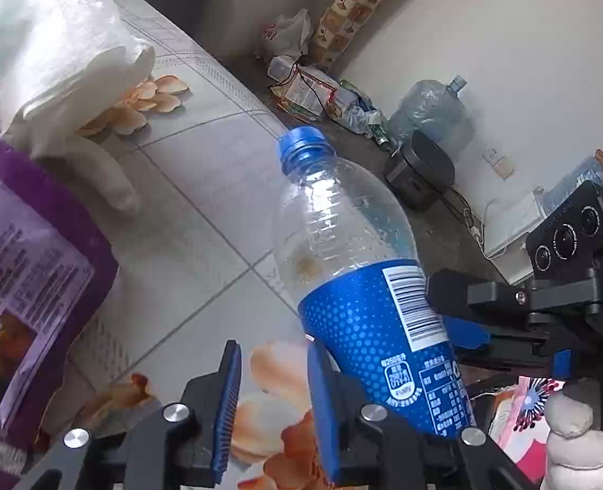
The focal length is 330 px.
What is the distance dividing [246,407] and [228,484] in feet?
0.125

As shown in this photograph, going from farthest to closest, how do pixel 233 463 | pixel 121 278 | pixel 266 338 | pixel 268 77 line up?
1. pixel 268 77
2. pixel 266 338
3. pixel 121 278
4. pixel 233 463

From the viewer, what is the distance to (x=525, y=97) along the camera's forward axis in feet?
3.727

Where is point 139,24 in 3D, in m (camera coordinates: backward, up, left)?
(-0.273, 0.250, 0.170)

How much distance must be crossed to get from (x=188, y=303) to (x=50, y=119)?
117 millimetres

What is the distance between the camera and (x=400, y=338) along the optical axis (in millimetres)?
123

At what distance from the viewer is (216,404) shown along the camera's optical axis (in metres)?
0.079

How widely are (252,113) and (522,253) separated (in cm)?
149.5

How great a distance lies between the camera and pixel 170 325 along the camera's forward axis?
143 mm

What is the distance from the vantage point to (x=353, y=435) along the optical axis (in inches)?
3.11

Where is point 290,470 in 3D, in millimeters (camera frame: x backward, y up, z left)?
(-129, -105, 3)

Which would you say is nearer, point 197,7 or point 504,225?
point 197,7

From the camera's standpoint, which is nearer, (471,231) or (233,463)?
(233,463)

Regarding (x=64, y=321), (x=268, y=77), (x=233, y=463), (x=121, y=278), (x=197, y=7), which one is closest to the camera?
(x=64, y=321)

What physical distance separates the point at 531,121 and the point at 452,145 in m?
0.439

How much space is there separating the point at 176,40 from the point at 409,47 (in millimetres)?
1415

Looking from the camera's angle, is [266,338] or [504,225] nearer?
[266,338]

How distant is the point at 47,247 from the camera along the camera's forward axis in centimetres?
10.0

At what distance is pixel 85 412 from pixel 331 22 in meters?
1.602

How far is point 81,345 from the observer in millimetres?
116

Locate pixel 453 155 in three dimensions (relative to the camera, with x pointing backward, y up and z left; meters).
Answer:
(-1.493, 0.457, -0.767)

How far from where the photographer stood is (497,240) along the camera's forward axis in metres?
1.372

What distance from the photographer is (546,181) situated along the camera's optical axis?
1.267 meters
